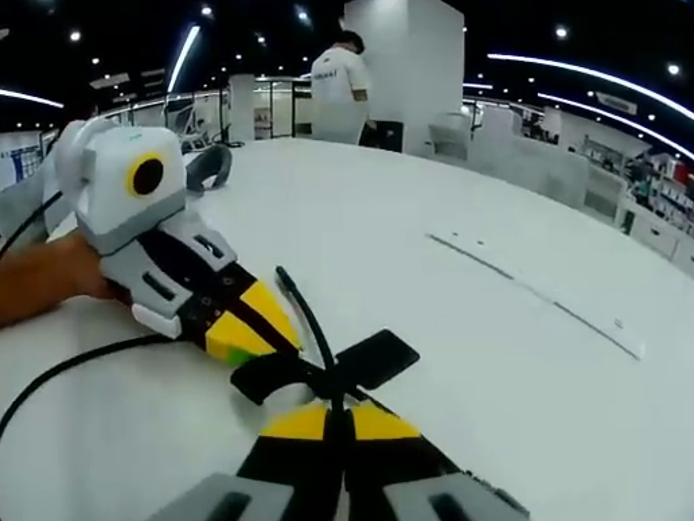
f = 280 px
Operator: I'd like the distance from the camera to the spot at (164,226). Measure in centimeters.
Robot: 16 centimeters
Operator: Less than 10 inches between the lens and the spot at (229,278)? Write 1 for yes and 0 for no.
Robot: 1
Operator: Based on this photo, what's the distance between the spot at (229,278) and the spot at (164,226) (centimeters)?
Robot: 6 centimeters
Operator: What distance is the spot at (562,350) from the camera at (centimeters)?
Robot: 16 centimeters
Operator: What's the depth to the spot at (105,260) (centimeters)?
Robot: 12 centimeters
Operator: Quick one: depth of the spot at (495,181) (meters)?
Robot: 0.73 meters
